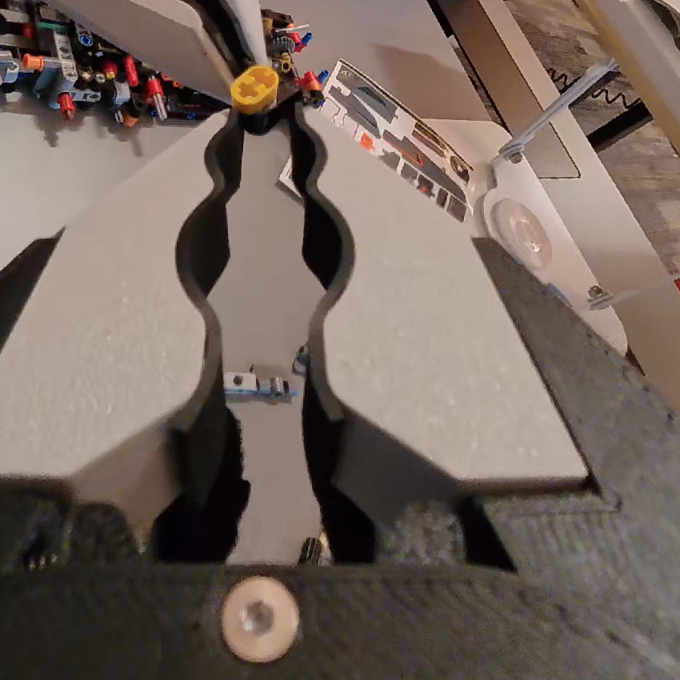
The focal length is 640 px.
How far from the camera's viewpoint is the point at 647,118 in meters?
1.993

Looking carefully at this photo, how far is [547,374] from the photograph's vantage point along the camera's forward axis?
0.081 m

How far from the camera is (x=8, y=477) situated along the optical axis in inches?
2.57

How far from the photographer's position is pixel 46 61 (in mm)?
274

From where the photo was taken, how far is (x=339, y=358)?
0.079 meters

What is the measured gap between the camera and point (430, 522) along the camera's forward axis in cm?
6.7
